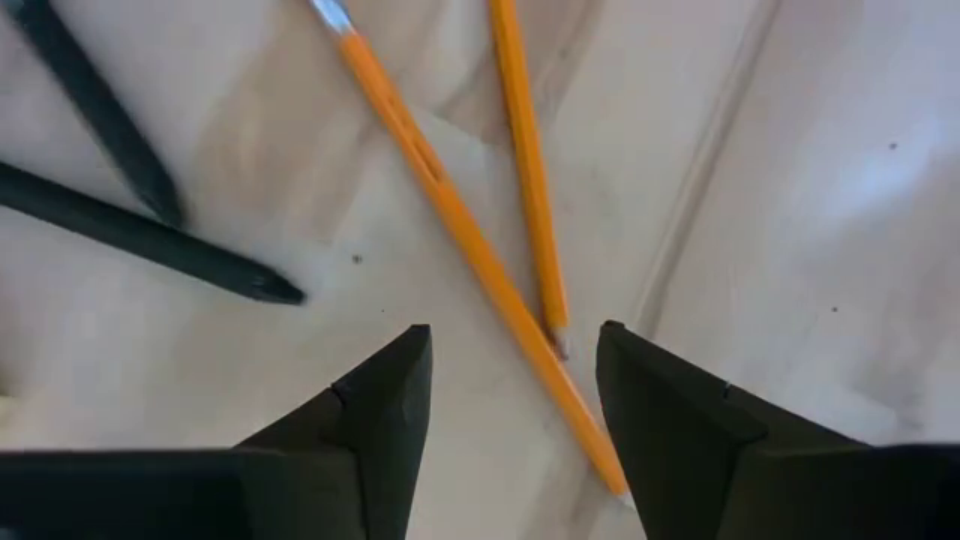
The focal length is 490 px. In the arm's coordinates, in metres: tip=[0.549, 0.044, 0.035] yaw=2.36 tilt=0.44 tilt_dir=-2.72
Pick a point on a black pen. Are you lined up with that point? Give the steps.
Black pen: at (38, 197)
Where the gripper would land: (487, 334)
Offset right in the image ≈ -0.115 m
Offset up in the image ≈ 0.037 m
Image right, in the arm's axes = (cos(yaw), sin(yaw)) = (cos(2.36), sin(2.36)) = (-0.710, 0.704)
Image up, in the arm's axes = (-sin(yaw), cos(yaw)) = (-0.704, -0.710)
Move = offset right × image right + offset up × image up = -0.115 × (-0.710, 0.704) + 0.037 × (-0.704, -0.710) = (0.056, -0.107) m
Target = tip + move = (0.549, 0.044) + (0.056, -0.107) = (0.605, -0.063) m
Length of the move = √(0.056² + (-0.107)²) = 0.121 m
Lined up (within 0.02 m)? 0.121 ≥ 0.02, so no
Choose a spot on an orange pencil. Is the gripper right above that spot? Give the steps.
Orange pencil: at (381, 92)
Where the gripper would land: (487, 334)
Offset right in the image ≈ -0.033 m
Offset up in the image ≈ 0.072 m
Image right, in the arm's axes = (cos(yaw), sin(yaw)) = (cos(2.36), sin(2.36)) = (-0.710, 0.704)
Image up, in the arm's axes = (-sin(yaw), cos(yaw)) = (-0.704, -0.710)
Move = offset right × image right + offset up × image up = -0.033 × (-0.710, 0.704) + 0.072 × (-0.704, -0.710) = (-0.027, -0.074) m
Target = tip + move = (0.549, 0.044) + (-0.027, -0.074) = (0.522, -0.030) m
Length of the move = √((-0.027)² + (-0.074)²) = 0.079 m
Lined up (within 0.02 m)? 0.079 ≥ 0.02, so no
